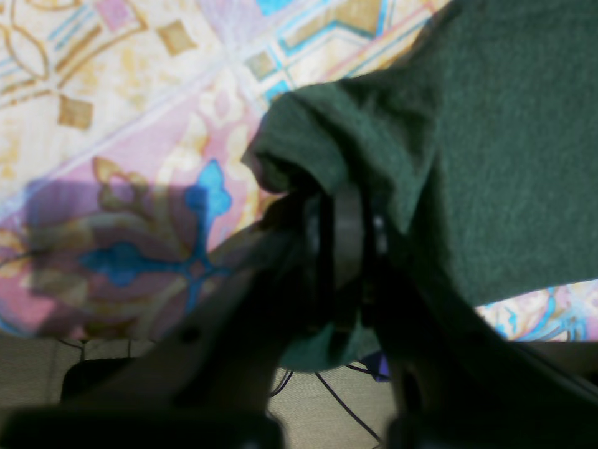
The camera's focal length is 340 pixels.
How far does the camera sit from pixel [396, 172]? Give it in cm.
10.7 cm
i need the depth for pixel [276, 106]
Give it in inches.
4.3 in
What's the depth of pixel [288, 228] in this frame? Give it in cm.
10.0 cm
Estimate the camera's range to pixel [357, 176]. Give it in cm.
10.9 cm
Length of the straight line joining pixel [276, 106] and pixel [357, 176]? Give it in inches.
1.3 in
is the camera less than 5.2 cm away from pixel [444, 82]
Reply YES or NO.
NO
